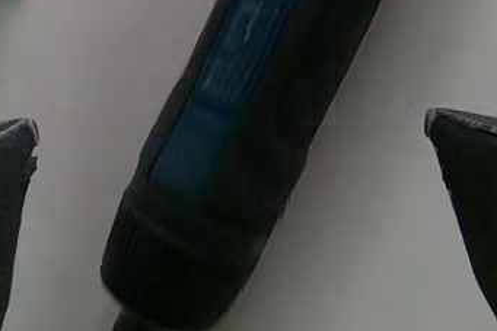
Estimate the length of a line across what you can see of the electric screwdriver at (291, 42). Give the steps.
Real size ≈ 3.6 cm
Edges: (214, 6), (347, 69)
Size in pixels = √((347 - 214)² + (69 - 6)²) = 147 px
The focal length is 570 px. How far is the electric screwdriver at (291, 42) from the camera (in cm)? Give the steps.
Distance = focal length · real size / size in pixels = 570 · 3.6 / 147 = 14.0 cm
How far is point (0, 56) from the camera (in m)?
0.185
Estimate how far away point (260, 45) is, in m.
0.130
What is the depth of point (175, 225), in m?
0.136
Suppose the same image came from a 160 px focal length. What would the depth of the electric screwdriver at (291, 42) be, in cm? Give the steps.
Distance = focal length · real size / size in pixels = 160 · 3.6 / 147 = 3.9 cm
